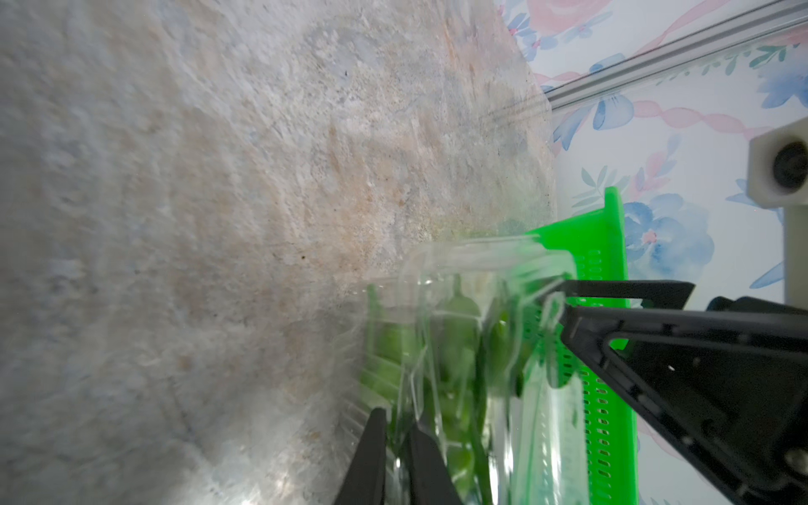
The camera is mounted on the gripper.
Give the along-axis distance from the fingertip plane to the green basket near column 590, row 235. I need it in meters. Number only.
0.174
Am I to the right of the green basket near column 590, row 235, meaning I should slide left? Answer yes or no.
no
